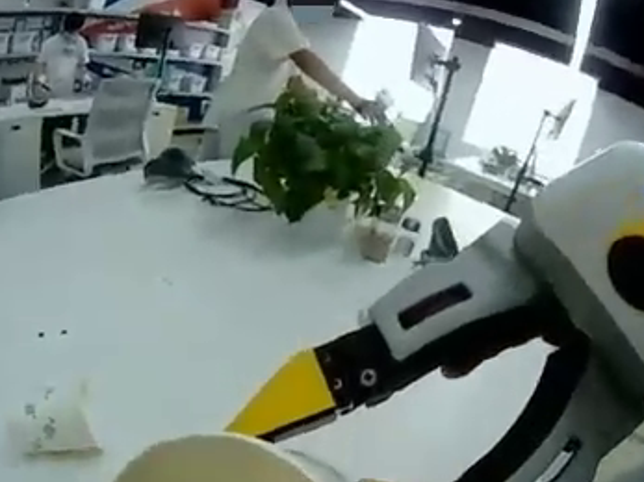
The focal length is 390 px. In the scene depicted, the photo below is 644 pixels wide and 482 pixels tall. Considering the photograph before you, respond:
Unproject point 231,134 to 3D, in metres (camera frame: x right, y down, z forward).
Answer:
(-0.366, -0.438, 1.529)

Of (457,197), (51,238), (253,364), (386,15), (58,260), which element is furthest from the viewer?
(386,15)

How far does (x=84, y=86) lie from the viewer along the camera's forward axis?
10.879ft

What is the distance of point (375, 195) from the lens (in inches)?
32.13

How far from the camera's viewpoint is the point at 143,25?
3.29m

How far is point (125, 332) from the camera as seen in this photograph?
1.518 ft

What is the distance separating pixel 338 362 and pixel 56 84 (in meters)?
4.12

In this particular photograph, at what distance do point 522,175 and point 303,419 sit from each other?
10.411 feet

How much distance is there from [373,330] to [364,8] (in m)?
6.47

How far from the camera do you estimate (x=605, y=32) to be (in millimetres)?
3229

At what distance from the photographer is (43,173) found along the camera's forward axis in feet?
7.67

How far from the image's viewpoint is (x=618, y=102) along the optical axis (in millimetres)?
4021

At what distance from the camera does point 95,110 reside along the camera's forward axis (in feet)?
6.23

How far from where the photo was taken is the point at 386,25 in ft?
17.02

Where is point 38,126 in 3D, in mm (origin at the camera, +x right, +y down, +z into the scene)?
(-1916, -856, 2086)

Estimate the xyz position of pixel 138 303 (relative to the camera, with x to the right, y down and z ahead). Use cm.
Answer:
(-27.0, 8.3, 52.8)

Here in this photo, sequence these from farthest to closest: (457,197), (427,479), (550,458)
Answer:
(457,197), (427,479), (550,458)

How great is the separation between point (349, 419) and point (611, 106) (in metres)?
5.77

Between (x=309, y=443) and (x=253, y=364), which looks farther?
(x=253, y=364)

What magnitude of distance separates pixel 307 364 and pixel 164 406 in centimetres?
32.8

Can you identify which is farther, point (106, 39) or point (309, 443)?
point (106, 39)

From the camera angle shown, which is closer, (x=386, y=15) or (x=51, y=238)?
(x=51, y=238)

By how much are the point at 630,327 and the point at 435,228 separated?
775mm
